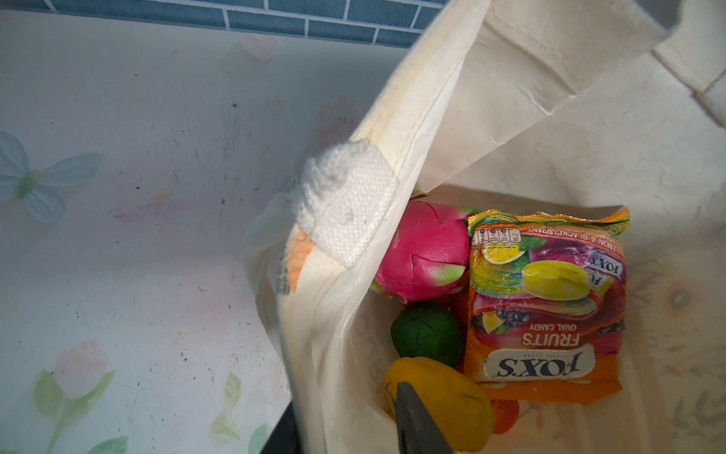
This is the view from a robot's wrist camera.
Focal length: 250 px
In the camera image, with column numbers increasing leftward, does the dragon fruit @ (420, 255) have a larger or smaller column number than the gripper?
Smaller.

Reading the photo row by row from the bottom, which of the white handle or the green fruit @ (426, 335) would you reach first?
The green fruit.

Towing the white handle and the dragon fruit @ (420, 255) away from the lens together, is the white handle the trailing one?
Yes.

